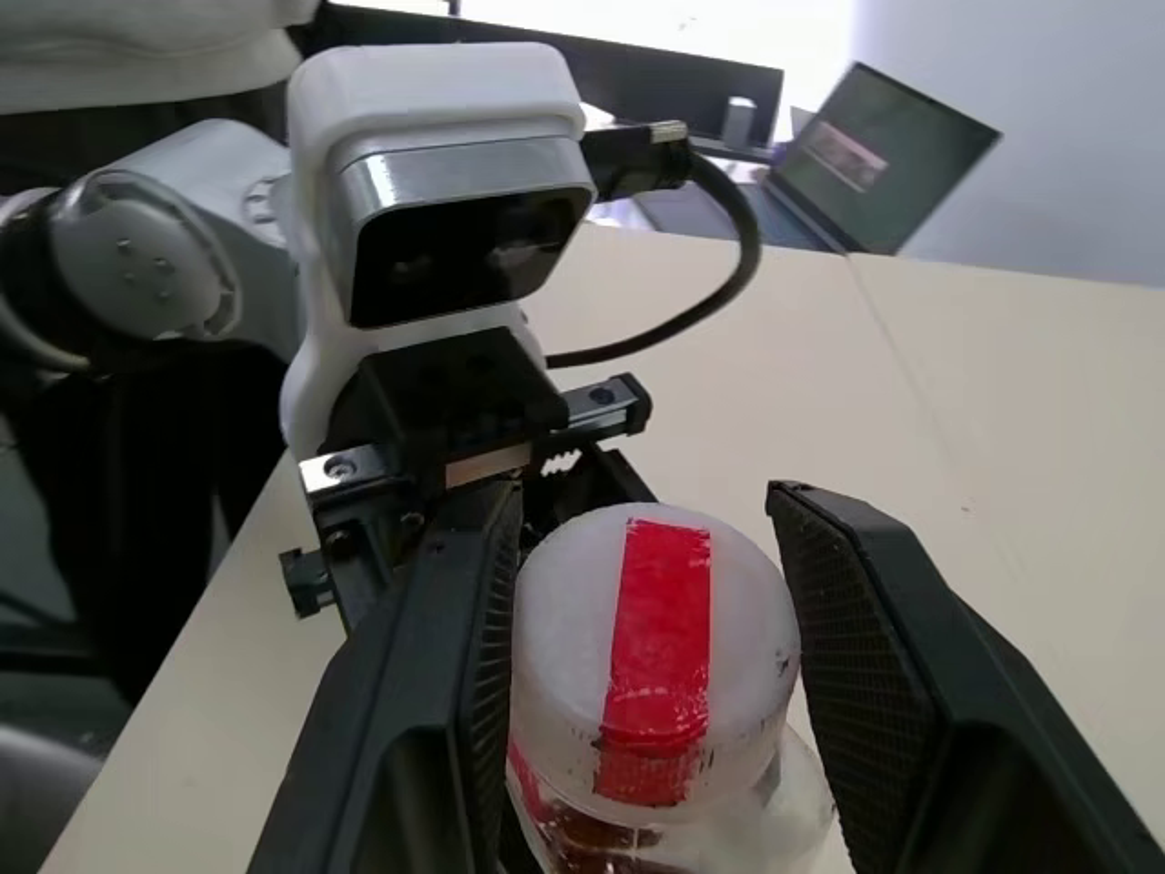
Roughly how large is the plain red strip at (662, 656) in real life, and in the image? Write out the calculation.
Physical size: about 3.4 cm
Edges: (644, 806), (679, 527)
Size in pixels = sqrt((679 - 644)^2 + (806 - 527)^2) = 281 px
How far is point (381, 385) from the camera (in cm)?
14.4
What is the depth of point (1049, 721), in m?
0.06
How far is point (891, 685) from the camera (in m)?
0.07
